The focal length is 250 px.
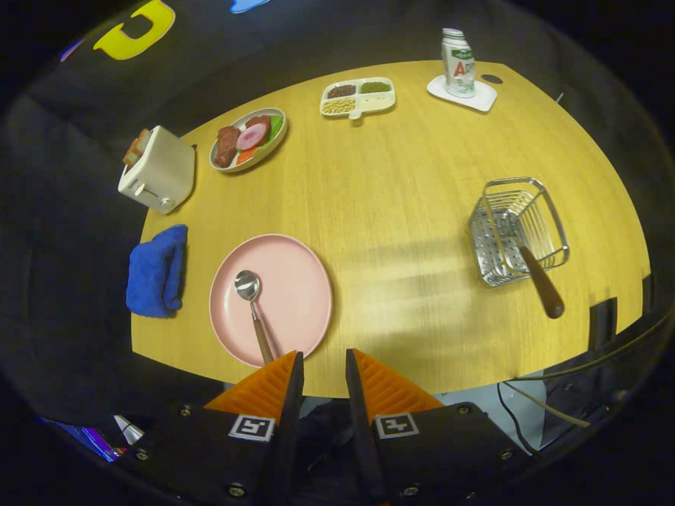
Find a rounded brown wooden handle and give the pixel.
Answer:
[543, 282]

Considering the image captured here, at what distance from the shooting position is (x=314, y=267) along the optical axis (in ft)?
1.04

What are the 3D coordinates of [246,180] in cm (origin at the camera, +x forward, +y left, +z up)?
(44.2, 17.7, 16.4)

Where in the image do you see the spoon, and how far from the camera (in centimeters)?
(253,304), 33.0 centimeters

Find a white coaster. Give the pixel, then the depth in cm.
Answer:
[483,98], 34.0 cm

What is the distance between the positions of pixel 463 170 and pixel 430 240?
0.14 meters

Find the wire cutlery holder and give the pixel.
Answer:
[517,229]

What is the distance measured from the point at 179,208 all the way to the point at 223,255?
0.788ft

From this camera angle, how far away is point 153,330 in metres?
0.40

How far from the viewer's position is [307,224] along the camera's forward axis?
0.36 m

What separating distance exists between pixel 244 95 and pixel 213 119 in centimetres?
14.6

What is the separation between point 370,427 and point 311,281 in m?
0.26

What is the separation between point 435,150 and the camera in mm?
336

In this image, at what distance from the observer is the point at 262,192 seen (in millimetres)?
416

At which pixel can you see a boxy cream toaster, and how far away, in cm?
[159, 171], 39.5 cm

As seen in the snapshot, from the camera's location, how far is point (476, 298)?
0.818 ft

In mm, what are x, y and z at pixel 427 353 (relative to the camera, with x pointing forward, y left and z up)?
(245, -104, -130)

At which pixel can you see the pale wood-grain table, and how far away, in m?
(396, 203), 0.326 m

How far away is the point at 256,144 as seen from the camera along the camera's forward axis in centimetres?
44.0

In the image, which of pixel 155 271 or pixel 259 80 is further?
pixel 259 80

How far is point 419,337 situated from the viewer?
256mm

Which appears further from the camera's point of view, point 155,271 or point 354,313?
point 155,271

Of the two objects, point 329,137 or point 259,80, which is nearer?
point 329,137
